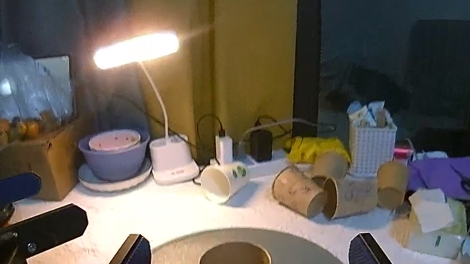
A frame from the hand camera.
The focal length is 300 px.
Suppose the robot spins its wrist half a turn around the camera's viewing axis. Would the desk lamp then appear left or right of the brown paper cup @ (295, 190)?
right
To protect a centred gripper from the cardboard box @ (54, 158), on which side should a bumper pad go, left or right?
left
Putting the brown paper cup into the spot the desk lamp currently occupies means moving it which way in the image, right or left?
left
